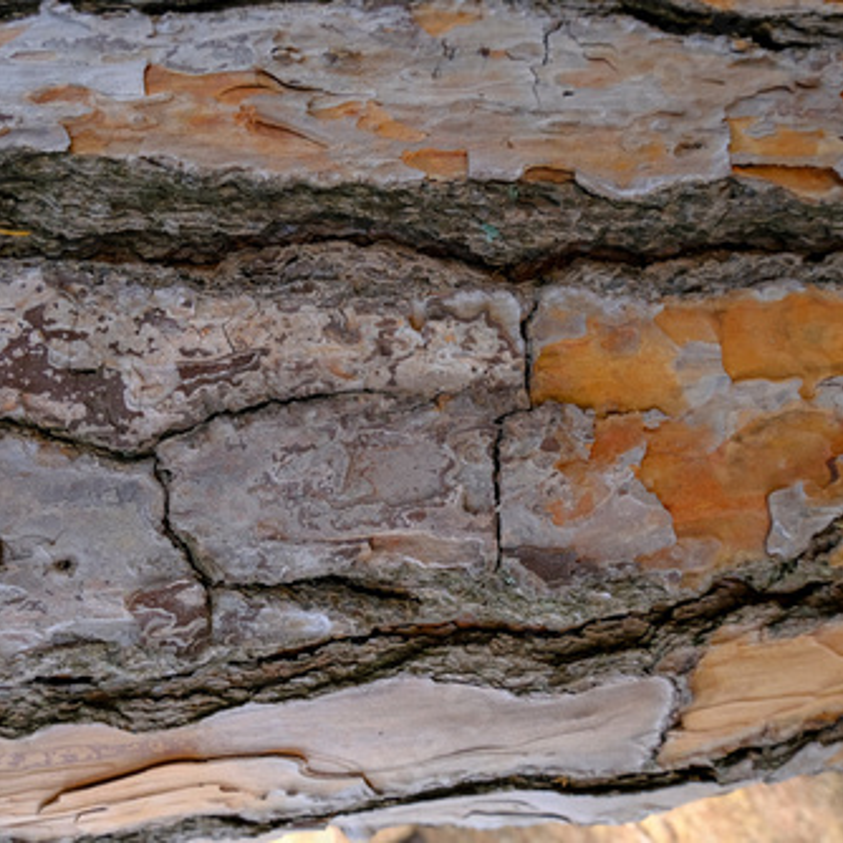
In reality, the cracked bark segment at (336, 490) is 4.0 centimetres wide.
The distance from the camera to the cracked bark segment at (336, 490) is 29.2 centimetres.
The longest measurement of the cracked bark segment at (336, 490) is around 7.5 centimetres.
